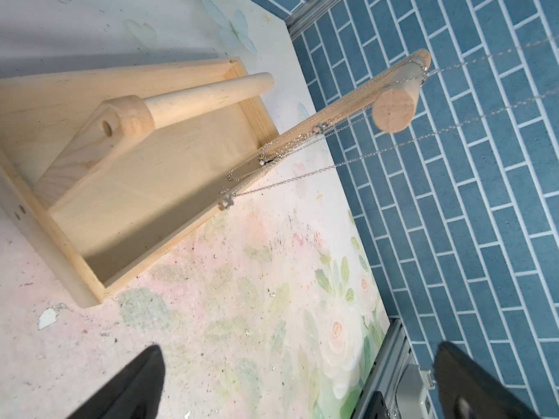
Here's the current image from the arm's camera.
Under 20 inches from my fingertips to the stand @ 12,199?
yes
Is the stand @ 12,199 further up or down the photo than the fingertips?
up
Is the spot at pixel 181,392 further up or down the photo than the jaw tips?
down
